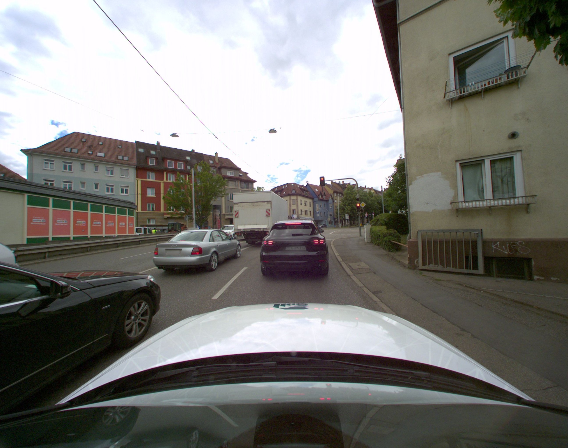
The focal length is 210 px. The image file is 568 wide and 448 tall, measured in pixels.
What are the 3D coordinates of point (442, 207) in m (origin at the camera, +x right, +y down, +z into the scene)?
(4.31, -0.43, 5.91)

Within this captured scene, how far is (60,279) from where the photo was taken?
74.3 inches

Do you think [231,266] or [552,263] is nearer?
[552,263]

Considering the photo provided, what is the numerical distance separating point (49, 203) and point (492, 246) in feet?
65.0

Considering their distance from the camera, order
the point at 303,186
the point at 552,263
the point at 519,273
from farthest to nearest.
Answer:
1. the point at 303,186
2. the point at 519,273
3. the point at 552,263

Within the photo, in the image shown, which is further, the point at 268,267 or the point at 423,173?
the point at 423,173

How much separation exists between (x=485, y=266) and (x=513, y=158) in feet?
8.90

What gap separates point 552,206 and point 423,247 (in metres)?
2.65

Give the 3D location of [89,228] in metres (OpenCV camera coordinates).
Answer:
(-13.48, 0.37, 14.41)

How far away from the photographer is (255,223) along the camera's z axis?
530 inches

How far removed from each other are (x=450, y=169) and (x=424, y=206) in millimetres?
1151

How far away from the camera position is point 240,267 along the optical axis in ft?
24.5

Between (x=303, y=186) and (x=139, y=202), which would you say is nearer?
(x=139, y=202)

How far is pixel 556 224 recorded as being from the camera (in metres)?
4.74

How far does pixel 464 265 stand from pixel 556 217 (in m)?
2.03

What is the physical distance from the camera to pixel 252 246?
13829mm

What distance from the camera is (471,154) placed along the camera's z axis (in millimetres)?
5591

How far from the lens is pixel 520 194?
509 cm

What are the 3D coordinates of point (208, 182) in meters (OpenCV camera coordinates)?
(-11.75, -5.82, 31.20)

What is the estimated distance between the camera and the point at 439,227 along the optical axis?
19.5 feet

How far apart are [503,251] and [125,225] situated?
74.3 ft

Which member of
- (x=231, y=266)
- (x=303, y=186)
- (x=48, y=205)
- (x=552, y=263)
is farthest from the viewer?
(x=303, y=186)

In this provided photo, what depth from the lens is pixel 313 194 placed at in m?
79.0
